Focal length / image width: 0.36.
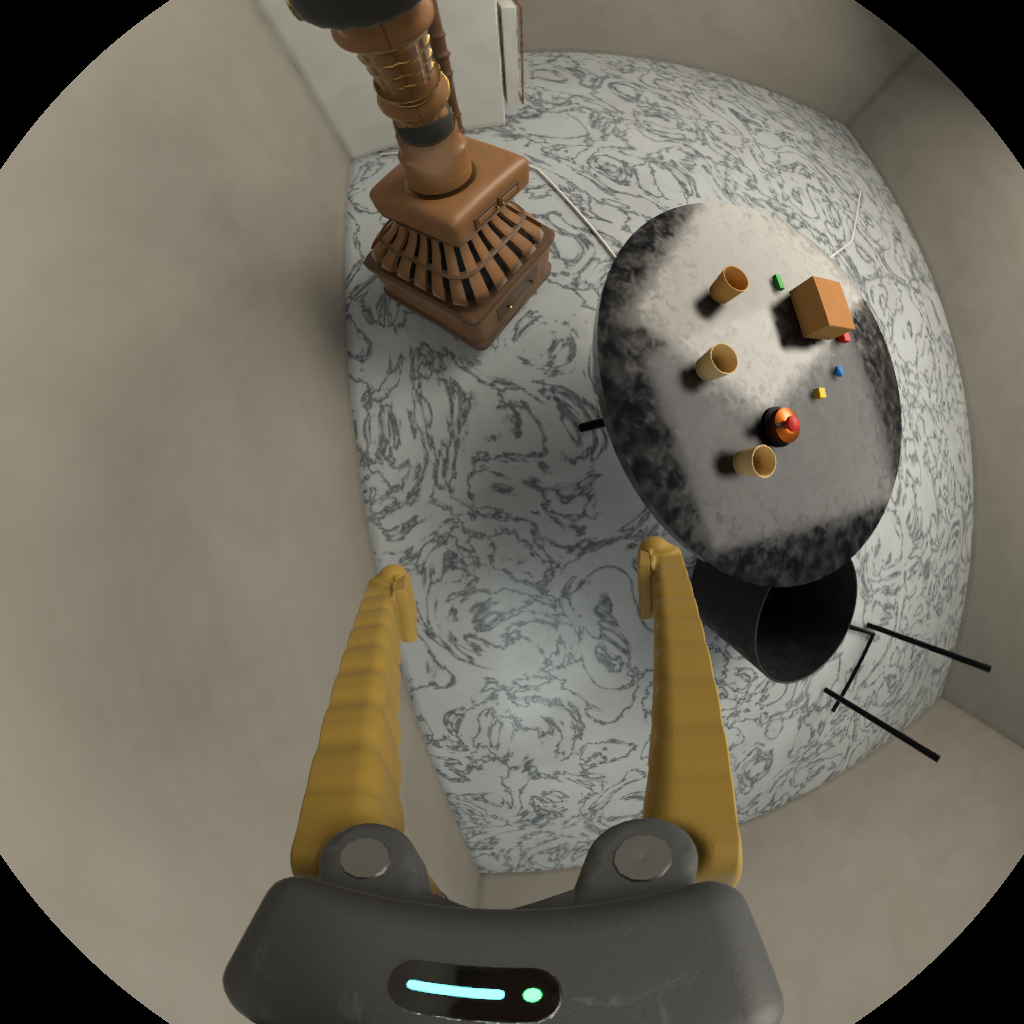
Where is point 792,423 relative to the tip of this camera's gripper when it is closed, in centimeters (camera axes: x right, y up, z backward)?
(60.4, 23.7, -40.3)

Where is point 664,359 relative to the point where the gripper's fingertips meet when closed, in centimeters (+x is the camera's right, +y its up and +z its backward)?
(33.3, 38.5, -50.4)

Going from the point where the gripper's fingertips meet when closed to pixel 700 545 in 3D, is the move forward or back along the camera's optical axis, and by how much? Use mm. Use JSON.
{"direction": "forward", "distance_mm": 538}

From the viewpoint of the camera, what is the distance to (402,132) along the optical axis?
1.652 ft

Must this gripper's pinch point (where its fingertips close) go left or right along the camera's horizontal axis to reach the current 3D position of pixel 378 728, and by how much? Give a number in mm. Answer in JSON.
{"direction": "left", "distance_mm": 44}

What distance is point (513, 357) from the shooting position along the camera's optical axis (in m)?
1.470

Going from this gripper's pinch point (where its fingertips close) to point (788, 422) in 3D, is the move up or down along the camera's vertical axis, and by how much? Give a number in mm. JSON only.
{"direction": "up", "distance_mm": 239}

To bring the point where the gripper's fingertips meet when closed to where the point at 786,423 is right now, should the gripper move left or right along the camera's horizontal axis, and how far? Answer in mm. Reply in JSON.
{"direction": "right", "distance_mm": 596}

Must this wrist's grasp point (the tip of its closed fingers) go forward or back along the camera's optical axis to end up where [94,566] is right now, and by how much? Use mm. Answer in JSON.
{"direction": "forward", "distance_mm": 93}

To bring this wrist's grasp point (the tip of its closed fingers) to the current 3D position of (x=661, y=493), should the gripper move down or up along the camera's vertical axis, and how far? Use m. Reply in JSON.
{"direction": "up", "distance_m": 0.084}

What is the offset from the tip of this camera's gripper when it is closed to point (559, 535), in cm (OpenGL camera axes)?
(18.9, -5.3, -130.1)

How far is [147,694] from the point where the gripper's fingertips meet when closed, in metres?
0.725

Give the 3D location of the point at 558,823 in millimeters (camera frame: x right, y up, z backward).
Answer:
(283, -1894, -1688)

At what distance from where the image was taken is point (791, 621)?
4.293 feet

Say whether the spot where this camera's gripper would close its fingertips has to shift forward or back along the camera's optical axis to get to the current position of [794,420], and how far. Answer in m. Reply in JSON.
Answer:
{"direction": "forward", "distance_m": 0.402}

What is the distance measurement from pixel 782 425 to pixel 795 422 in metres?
0.040

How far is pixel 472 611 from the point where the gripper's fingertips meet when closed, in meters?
1.410

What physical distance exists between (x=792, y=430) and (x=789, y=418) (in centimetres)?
2.7

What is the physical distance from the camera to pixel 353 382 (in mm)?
1499
